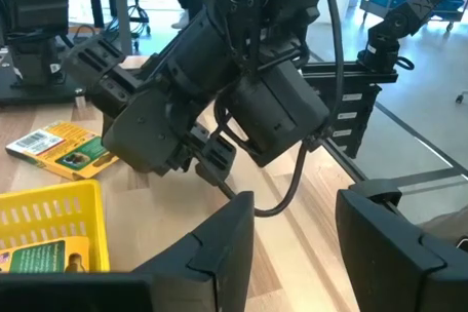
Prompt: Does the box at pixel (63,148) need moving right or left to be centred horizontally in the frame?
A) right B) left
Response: A) right

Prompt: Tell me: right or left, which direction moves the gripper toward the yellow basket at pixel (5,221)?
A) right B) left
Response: B) left

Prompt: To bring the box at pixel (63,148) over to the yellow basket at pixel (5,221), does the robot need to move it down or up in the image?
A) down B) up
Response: A) down

